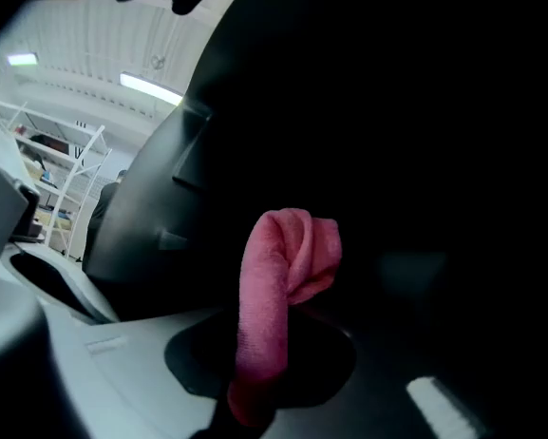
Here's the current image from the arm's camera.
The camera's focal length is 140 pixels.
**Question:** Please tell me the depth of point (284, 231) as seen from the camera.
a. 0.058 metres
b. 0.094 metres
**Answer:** b.

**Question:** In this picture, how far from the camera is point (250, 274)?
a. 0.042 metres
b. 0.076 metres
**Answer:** b.

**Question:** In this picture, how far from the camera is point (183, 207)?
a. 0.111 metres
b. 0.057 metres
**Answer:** a.

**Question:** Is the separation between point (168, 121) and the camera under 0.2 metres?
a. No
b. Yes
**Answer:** b.

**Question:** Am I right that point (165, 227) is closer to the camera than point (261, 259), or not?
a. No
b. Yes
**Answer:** a.

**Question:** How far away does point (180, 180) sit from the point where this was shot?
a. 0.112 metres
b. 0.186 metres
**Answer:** a.

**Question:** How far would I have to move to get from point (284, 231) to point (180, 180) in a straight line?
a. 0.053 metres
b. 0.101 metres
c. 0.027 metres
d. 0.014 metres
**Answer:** b.

